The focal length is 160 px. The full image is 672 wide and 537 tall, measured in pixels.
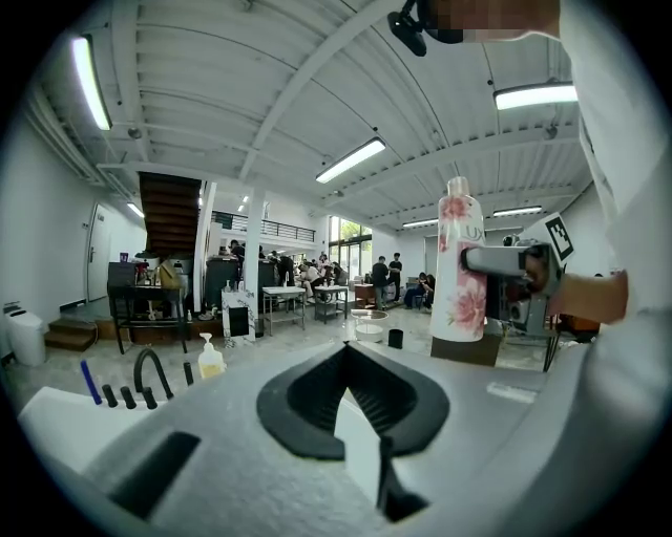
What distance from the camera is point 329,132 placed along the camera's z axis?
1654 mm

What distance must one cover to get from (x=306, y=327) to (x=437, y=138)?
12.187 feet

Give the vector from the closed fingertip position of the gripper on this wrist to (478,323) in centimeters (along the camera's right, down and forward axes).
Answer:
(15.0, 1.2, 2.8)

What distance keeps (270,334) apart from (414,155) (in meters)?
3.626

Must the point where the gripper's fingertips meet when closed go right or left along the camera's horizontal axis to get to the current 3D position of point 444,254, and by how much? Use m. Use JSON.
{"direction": "right", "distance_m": 0.120}

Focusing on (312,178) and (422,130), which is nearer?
(422,130)

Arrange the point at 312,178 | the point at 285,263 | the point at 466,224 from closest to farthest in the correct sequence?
the point at 466,224 → the point at 312,178 → the point at 285,263

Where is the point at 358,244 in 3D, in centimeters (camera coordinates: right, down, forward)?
(69.8, -70.1, 526.1)

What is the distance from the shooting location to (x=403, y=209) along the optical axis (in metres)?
3.973

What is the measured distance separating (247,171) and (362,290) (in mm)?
3858

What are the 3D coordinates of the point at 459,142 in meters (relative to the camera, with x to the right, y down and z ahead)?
(1.611, -1.644, 1.466)

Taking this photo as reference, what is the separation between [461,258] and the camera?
0.152m

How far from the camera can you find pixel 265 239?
18.543 feet

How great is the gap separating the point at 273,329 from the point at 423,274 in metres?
4.389

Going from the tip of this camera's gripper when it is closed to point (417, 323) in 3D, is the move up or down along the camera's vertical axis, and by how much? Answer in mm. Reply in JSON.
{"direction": "down", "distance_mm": 1254}

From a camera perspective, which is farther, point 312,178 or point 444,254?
point 312,178

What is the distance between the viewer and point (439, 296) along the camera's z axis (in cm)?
16.8

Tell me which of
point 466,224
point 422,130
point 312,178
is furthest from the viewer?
point 312,178

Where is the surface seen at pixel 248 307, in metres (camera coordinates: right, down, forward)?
(-1.290, 0.611, 2.073)

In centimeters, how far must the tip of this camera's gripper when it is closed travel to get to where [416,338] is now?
298.2

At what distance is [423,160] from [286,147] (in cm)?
199.6

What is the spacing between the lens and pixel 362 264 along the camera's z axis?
5271 mm

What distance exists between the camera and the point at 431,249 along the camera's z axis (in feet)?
16.141

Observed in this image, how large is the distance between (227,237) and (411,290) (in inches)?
294.89

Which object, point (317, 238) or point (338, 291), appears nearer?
point (338, 291)

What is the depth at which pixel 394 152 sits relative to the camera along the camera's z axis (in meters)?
1.938

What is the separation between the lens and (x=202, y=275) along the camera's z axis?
7.776 feet
